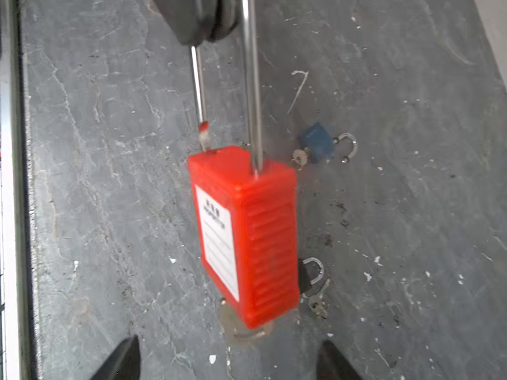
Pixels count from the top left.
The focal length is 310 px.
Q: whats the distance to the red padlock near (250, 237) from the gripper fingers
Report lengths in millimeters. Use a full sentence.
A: Measured from the fingertips, the red padlock near (250, 237) is 38 millimeters away.
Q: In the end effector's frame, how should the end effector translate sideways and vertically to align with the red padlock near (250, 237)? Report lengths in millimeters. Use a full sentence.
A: The sideways and vertical offset from the gripper's axis to the red padlock near (250, 237) is 7 millimeters right and 37 millimeters up.
